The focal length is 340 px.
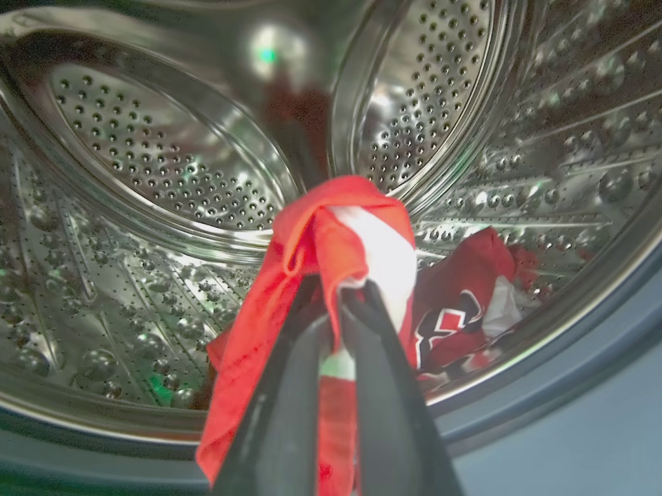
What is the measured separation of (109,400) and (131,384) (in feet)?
0.055

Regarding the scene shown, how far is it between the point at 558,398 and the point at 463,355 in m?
0.066

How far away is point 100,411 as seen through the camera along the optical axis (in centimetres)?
16.0

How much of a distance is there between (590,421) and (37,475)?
0.239 meters

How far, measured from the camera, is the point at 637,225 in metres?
0.186

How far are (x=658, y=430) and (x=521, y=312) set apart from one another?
0.101 m

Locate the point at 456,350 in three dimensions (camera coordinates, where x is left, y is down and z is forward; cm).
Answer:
(-8.9, 7.4, 24.1)

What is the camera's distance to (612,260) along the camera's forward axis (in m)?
0.191

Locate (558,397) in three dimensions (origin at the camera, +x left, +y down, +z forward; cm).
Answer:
(-12.2, 8.1, 17.6)

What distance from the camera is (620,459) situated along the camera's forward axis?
14.3 cm

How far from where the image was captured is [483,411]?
0.197 metres

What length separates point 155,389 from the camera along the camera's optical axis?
0.637 feet

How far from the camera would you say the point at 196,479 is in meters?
0.168

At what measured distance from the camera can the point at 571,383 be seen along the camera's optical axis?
175mm
